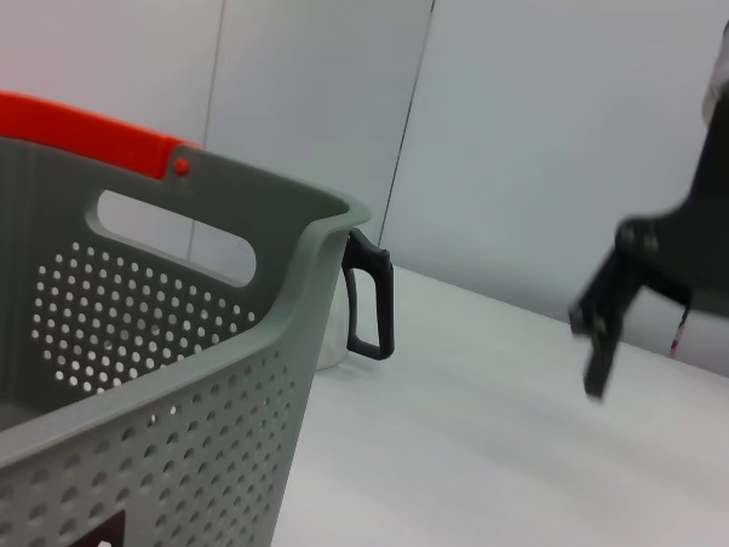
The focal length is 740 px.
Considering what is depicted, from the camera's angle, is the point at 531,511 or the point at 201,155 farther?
the point at 531,511

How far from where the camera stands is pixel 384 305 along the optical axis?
587mm

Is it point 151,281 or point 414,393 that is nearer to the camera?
point 151,281

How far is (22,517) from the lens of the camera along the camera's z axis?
185 mm

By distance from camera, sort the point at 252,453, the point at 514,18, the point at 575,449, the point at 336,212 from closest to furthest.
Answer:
1. the point at 252,453
2. the point at 336,212
3. the point at 575,449
4. the point at 514,18

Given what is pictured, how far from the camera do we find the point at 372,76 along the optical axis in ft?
2.68

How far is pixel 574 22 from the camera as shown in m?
0.83

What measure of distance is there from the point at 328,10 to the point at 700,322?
545mm

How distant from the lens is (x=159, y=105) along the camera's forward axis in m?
0.55

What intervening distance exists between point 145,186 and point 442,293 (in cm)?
53.6

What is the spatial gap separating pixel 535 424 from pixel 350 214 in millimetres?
356

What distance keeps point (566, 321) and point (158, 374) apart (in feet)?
2.50

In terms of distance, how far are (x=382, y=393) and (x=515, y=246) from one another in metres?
0.39

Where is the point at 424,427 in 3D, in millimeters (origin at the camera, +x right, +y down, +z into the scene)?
(44, 115, 547)

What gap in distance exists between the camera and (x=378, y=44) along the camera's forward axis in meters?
0.80

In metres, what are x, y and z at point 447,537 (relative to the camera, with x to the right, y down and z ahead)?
(0.048, 0.153, 0.427)

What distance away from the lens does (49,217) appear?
41.7 centimetres

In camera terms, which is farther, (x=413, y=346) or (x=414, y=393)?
(x=413, y=346)

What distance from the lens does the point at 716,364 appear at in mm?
866

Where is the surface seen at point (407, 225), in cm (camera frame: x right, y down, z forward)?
(5.6, -6.2, 95.4)

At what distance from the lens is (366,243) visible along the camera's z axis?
0.58 m

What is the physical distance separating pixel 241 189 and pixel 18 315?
0.547 ft

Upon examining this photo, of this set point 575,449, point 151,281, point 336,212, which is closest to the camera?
point 336,212
